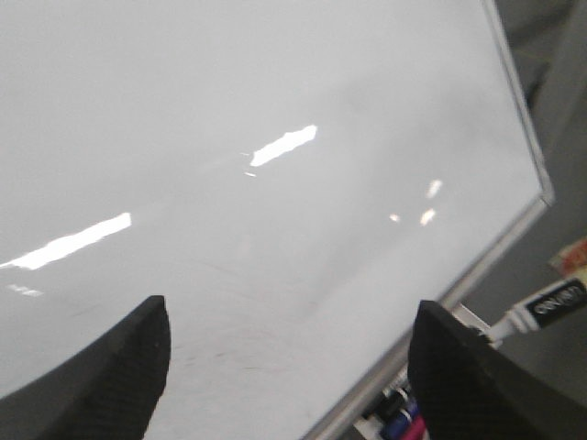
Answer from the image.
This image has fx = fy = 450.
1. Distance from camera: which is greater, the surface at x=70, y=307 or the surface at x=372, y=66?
surface at x=372, y=66
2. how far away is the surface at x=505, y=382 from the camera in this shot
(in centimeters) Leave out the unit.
7.8
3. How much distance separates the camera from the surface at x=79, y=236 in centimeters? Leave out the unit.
22.1
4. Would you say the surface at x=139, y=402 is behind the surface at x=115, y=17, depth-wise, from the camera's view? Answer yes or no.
No
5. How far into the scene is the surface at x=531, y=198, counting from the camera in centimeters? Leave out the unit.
53.4
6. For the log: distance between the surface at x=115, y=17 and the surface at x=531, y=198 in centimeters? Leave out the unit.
48.3
